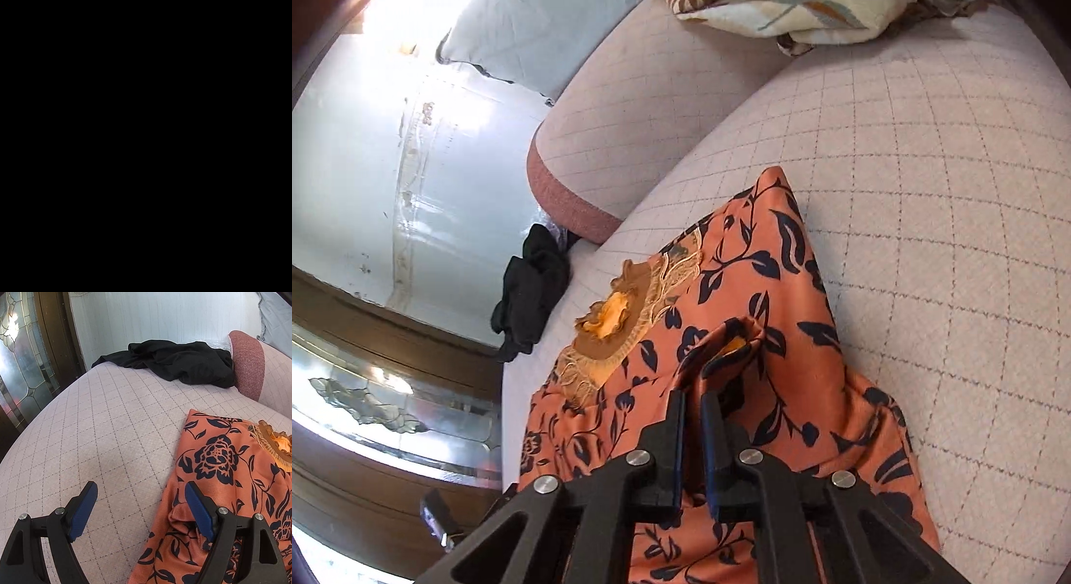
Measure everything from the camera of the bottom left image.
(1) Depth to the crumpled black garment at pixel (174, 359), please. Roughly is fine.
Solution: Somewhere near 32 cm.
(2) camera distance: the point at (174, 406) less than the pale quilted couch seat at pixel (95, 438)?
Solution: No
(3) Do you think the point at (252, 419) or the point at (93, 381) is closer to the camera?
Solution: Going with the point at (252, 419).
